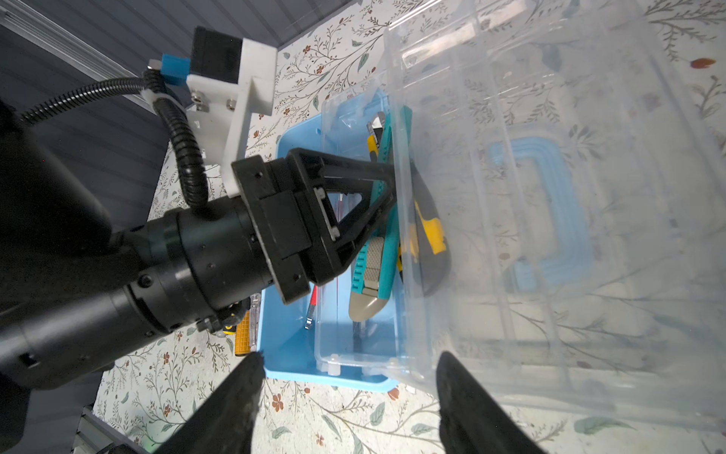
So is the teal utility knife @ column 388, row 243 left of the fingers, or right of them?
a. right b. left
a
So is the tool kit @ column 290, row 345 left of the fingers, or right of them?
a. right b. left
b
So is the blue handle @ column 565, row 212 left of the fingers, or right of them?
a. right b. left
a
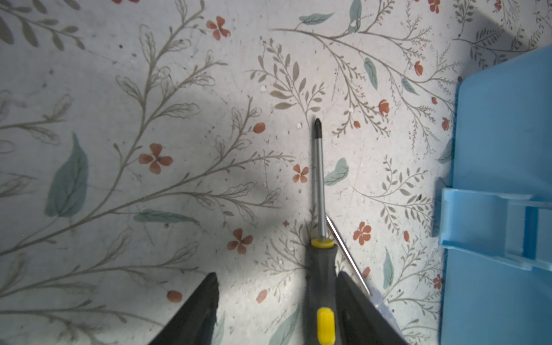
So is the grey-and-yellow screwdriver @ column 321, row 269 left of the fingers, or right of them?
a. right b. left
a
